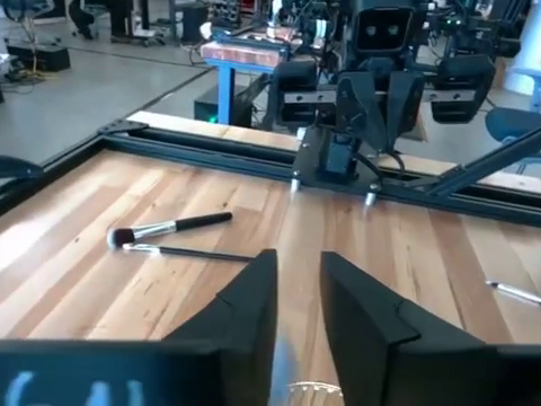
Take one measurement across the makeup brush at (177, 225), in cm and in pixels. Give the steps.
Real size ≈ 14.0 cm
Edge pixels: (108, 240), (231, 215)
Size in pixels = √((231 - 108)² + (240 - 215)²) = 126 px
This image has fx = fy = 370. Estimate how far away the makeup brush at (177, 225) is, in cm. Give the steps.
Depth = focal length · real size / size in pixels = 370 · 14.0 / 126 = 41.1 cm
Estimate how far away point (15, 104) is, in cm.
290.0
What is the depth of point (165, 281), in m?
0.349
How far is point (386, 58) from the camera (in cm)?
32.7
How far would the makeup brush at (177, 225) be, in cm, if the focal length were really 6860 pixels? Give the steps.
Depth = focal length · real size / size in pixels = 6860 · 14.0 / 126 = 762.2 cm
